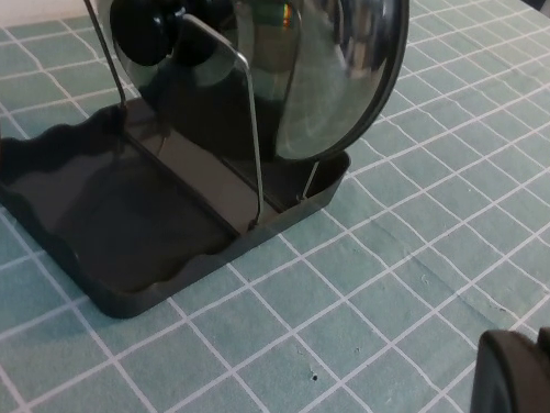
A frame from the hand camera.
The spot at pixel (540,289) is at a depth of 20.1 in.
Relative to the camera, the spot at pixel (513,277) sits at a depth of 20.2 in.
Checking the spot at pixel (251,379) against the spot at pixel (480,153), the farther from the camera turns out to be the spot at pixel (480,153).
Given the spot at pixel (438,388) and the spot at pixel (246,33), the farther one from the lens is the spot at pixel (438,388).
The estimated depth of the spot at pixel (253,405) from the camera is 14.7 in.
